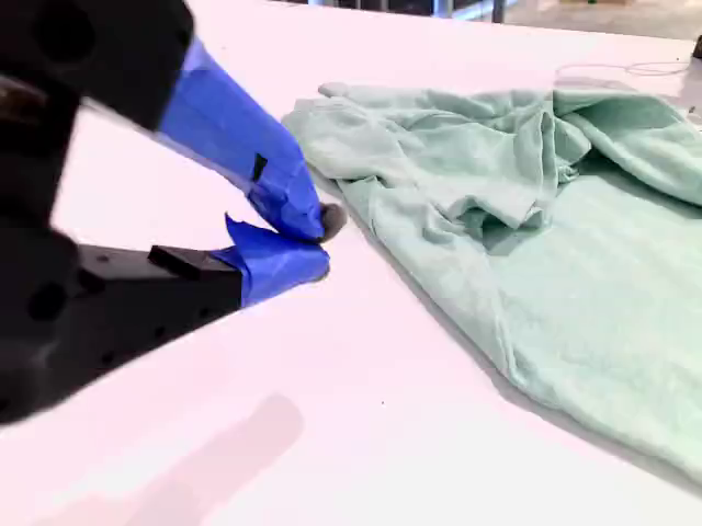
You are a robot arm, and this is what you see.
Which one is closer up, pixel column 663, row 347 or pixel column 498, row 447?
pixel column 498, row 447
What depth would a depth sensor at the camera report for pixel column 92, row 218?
about 24.5 cm
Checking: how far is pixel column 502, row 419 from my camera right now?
about 14.3 cm
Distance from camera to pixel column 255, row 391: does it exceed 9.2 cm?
yep
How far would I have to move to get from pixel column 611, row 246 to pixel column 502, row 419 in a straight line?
about 11.2 cm
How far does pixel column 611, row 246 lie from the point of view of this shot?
about 21.1 cm
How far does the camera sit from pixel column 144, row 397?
about 15.2 cm
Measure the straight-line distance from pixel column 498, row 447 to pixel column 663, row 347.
about 7.1 cm
